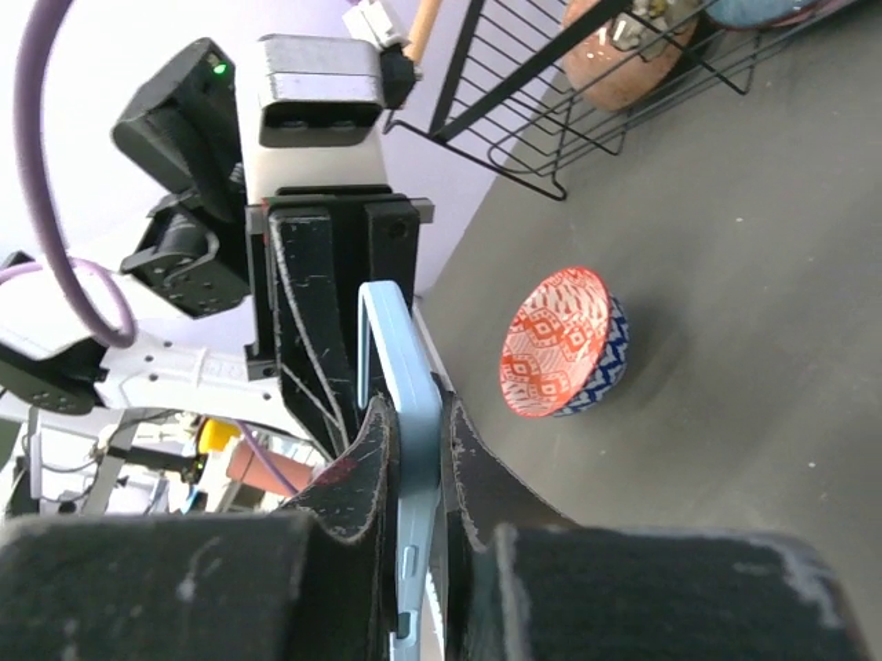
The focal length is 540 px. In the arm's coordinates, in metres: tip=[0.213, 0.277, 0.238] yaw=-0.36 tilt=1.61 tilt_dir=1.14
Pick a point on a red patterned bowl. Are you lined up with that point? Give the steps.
Red patterned bowl: pixel (565, 350)
Where the gripper would land, going straight down: (845, 576)
Error right in the image ~ -0.109 m
Error up in the image ~ 0.212 m
Image right, in the arm's axes = (cos(yaw), sin(yaw)) = (cos(-0.36), sin(-0.36)) = (0.936, -0.352)
Image up, in the arm's axes = (-sin(yaw), cos(yaw)) = (0.352, 0.936)
Move = error right * image right + error up * image up = -0.109 * (0.936, -0.352) + 0.212 * (0.352, 0.936) = (-0.027, 0.237) m
Goal = tip + move = (0.213, 0.277) + (-0.027, 0.237) = (0.186, 0.514) m
Distance to move = sqrt((-0.027)**2 + 0.237**2) = 0.239 m
Lined up (within 0.02 m)? 0.239 >= 0.02, so no
